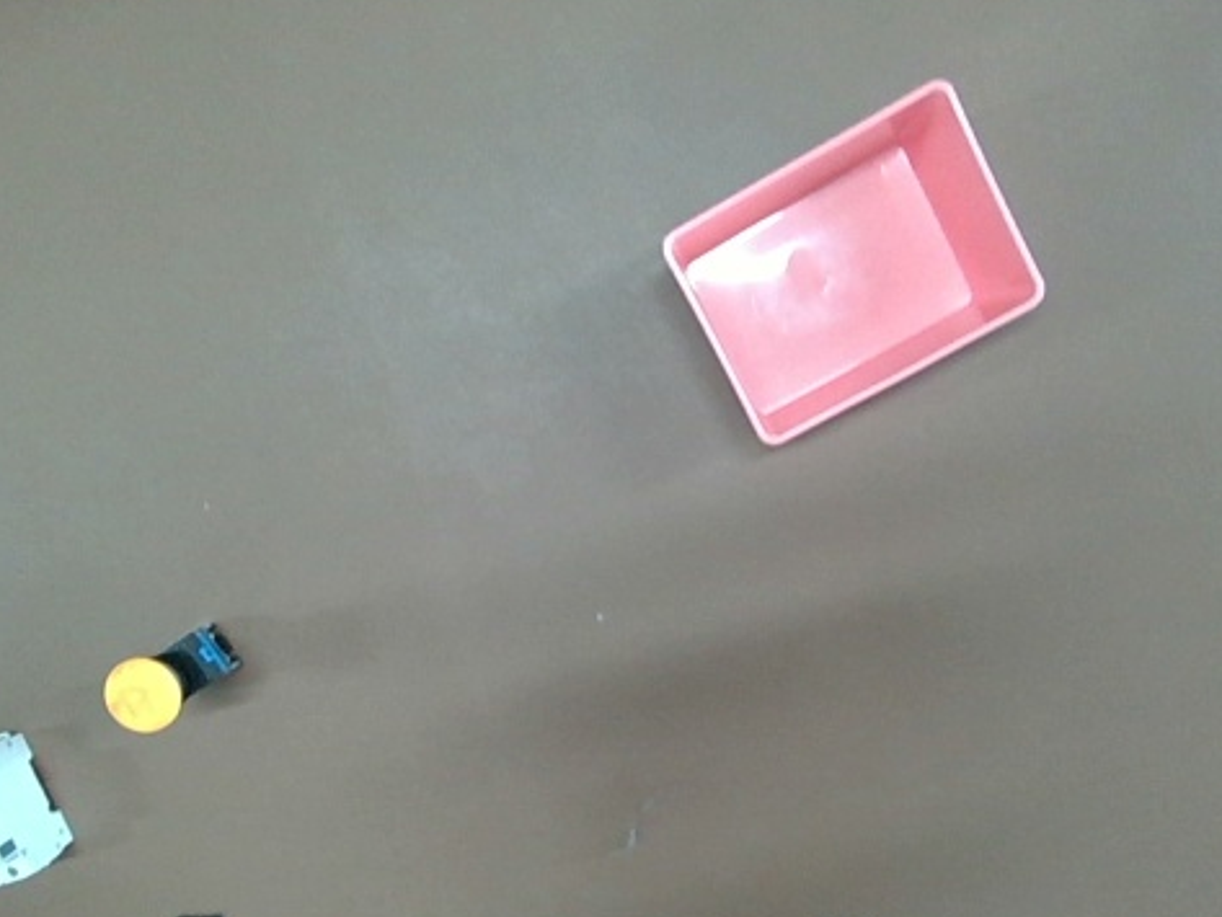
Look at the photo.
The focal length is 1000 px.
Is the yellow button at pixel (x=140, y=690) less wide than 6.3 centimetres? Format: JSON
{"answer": true}
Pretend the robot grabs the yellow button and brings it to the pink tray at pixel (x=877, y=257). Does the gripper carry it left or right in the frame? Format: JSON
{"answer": "right"}
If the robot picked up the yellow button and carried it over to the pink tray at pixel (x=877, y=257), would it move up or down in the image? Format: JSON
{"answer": "up"}
